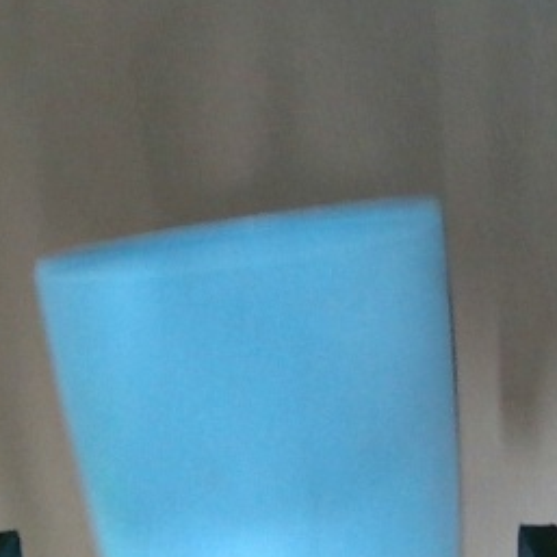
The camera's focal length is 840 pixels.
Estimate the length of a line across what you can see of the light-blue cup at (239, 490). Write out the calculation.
Actual span ~ 7.4 cm
Endpoints: (88, 503), (455, 472)
Apparent span = sqrt((455 - 88)**2 + (503 - 472)**2) = 368 px
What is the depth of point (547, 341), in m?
0.180
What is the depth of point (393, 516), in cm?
15.9
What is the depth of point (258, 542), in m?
0.152
